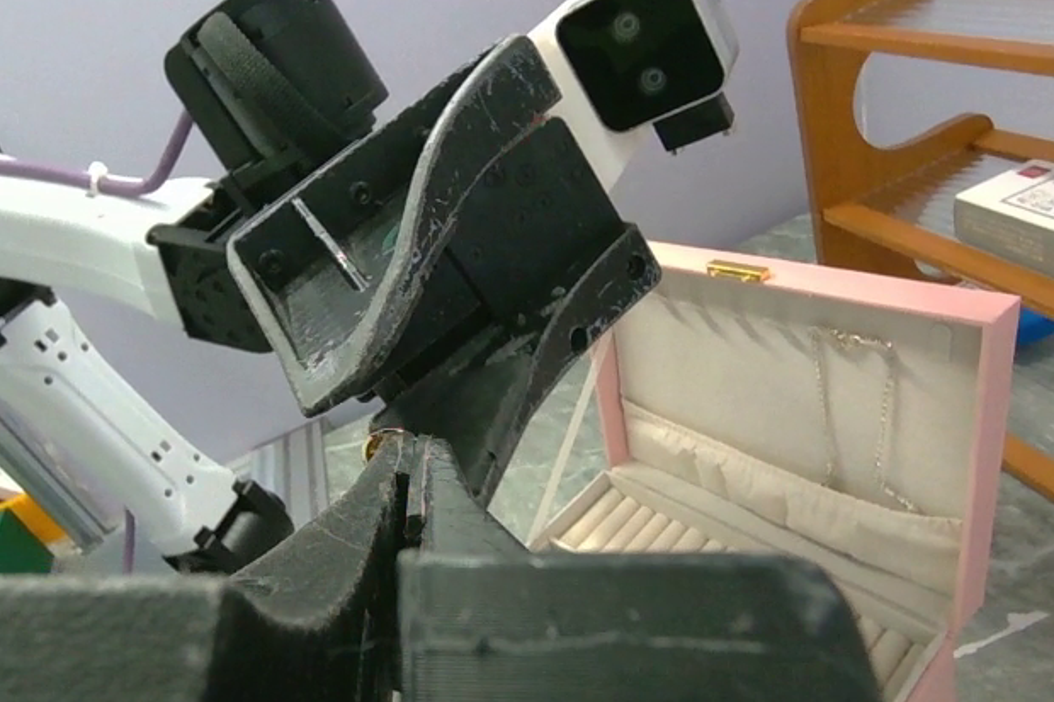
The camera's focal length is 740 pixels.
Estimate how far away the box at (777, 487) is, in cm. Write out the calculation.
True size ≈ 23.1 cm
Endpoints: (608, 446), (989, 539)
Size in the image = √((989 − 608)² + (539 − 446)²) = 392 px
Depth = focal length × true size / size in the image = 740 × 23.1 / 392 = 43.6 cm
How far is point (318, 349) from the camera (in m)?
0.16
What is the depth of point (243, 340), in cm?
33.3
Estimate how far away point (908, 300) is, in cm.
31.4
